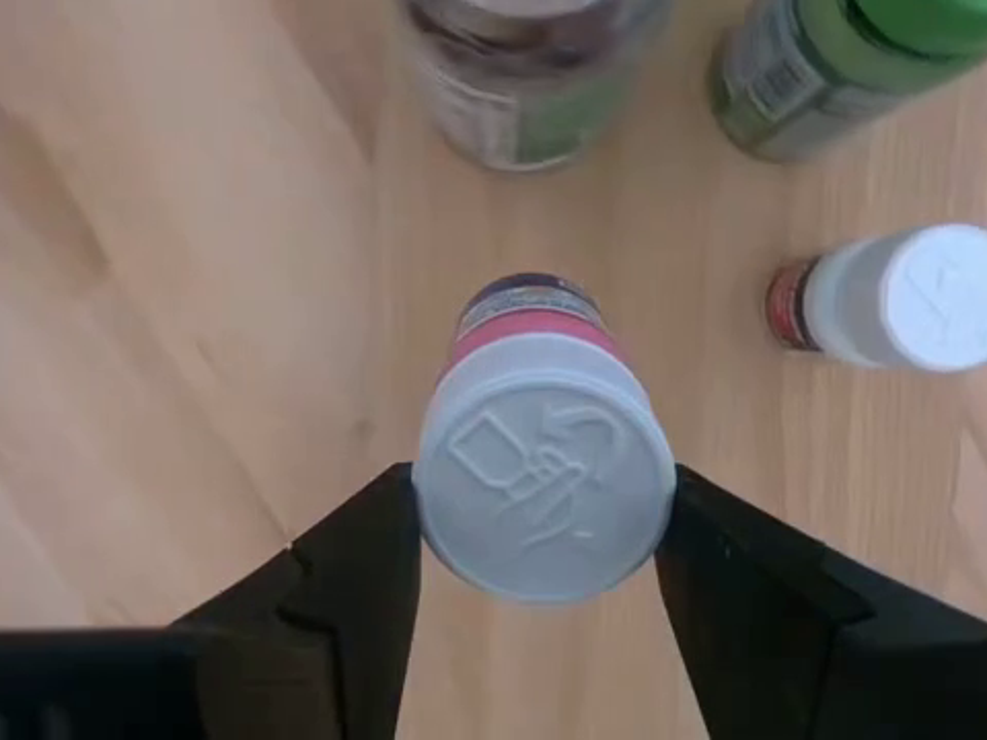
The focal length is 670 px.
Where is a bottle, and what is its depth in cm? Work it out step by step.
Location: (907, 301)
Edges: (895, 235), (895, 366)
Size in the image = 366 - 235 = 131 px
True size ≈ 3.0 cm
Depth = focal length × true size / size in the image = 670 × 3.0 / 131 = 15.3 cm
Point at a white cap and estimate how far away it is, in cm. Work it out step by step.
Location: (541, 469)
Edges: (512, 599), (579, 342)
Size in the image = √((579 - 512)² + (599 - 342)²) = 266 px
True size ≈ 3.9 cm
Depth = focal length × true size / size in the image = 670 × 3.9 / 266 = 9.8 cm
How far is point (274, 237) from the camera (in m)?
0.263
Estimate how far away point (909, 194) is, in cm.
21.0
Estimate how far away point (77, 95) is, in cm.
26.3
